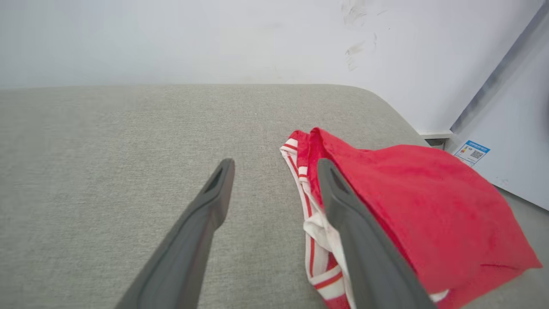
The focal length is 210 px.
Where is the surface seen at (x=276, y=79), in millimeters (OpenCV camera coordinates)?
(5, -198, 566)

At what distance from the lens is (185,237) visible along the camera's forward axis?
2.64 inches

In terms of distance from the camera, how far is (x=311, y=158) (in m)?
0.224

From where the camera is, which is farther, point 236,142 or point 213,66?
point 213,66

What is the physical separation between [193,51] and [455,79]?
2.547 ft

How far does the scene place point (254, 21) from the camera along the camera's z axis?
1.544 ft

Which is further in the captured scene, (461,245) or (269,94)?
(269,94)

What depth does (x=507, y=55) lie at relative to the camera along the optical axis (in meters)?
0.597

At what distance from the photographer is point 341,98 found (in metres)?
0.376

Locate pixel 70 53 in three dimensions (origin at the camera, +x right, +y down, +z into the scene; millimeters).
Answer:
(-461, -226, 454)

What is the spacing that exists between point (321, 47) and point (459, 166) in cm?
42.6

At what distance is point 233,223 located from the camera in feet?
0.602

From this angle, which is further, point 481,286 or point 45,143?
point 45,143

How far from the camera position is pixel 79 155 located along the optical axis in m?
0.223

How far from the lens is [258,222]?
187 mm

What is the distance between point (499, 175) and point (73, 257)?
1.099 meters

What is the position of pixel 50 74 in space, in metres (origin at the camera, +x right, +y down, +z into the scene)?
(-0.535, -0.188, 0.475)

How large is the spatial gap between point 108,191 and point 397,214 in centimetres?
25.6

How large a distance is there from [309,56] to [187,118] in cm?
38.3

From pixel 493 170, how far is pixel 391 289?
39.27 inches

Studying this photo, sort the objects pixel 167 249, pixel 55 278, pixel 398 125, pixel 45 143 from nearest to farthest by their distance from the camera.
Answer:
pixel 167 249 → pixel 55 278 → pixel 45 143 → pixel 398 125

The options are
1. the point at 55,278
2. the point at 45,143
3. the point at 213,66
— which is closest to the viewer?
the point at 55,278

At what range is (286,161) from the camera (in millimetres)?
241
